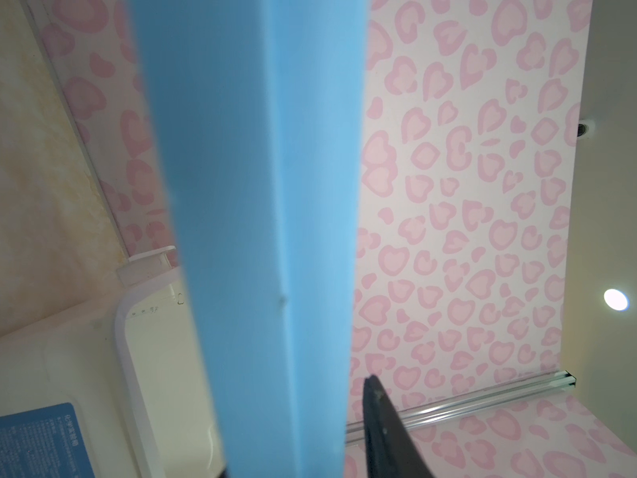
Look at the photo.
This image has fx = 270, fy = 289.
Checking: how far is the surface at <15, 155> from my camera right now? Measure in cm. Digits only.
32.9

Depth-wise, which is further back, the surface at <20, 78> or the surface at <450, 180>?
surface at <450, 180>

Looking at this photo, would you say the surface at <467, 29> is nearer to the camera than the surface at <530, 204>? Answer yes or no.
yes

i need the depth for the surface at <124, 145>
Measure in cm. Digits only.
47.3

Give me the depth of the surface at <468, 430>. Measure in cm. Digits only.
65.2

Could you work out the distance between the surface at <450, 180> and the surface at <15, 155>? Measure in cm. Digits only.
68.3

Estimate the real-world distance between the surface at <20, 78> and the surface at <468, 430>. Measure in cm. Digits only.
103.2

